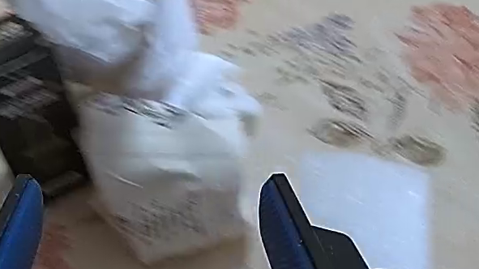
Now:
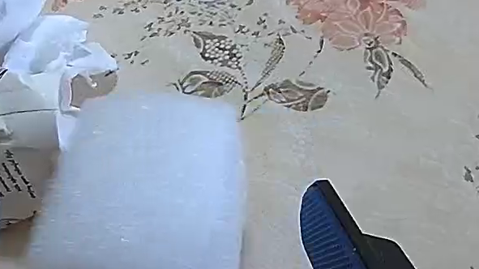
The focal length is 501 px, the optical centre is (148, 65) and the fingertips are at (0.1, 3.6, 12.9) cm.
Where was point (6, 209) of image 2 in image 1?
[171, 244]
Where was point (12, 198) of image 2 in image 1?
[182, 236]
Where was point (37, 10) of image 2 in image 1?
[189, 47]
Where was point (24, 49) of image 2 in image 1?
[186, 88]
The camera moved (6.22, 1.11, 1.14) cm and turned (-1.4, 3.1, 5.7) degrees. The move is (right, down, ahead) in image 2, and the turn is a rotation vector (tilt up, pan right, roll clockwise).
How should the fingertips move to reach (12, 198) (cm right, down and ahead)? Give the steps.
Same point in image 1: (182, 236)
Lens distortion: large, but it mostly cancels out here
Corrected for the turn = (182, 236) rotated by (1.4, -3.1, -5.7) degrees = (171, 219)
Disparity in x = 171 − 12 = 159 px
Pixels from centre = 171 − 148 = 23 px
Depth = (focal length × move right − pixels from centre × move ahead) / disparity = (501 × 6.22 − 23 × 1.14) / 159 = (3116.22 − 26.22) / 159 = 3090 / 159 = 19.4 cm
Right of the camera ≈ -5.5 cm
Down from the camera ≈ 5.4 cm
Offset = (right, down, depth) − fingertips = (-5.5, 5.4, 19.4) − (0.1, 3.6, 12.9) = (-5.6, 1.8, 6.5) cm
Would closing now pinch that exact spot? no
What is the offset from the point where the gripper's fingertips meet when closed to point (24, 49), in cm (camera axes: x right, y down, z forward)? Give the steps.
Same point in image 1: (186, 88)
Lens distortion: small
Corrected for the turn = (186, 88) rotated by (1.4, -3.1, -5.7) degrees = (160, 73)
Disparity in x = 160 − 24 = 136 px
Pixels from centre = 160 − 148 = 12 px
Depth = (focal length × move right − pixels from centre × move ahead) / disparity = (501 × 6.22 − 12 × 1.14) / 136 = (3116.22 − 13.68) / 136 = 3102.54 / 136 = 22.8 cm
Right of the camera = (x − centre x) × depth / focal length = (24 − 148) × 22.8 / 501 = -5.6 cm
Down from the camera = (y − centre y) × depth / focal length = (49 − 65) × 22.8 / 501 = -0.7 cm
Offset = (right, down, depth) − fingertips = (-5.6, -0.7, 22.8) − (0.1, 3.6, 12.9) = (-5.7, -4.3, 9.9) cm
Would closing now pinch that exact spot? no
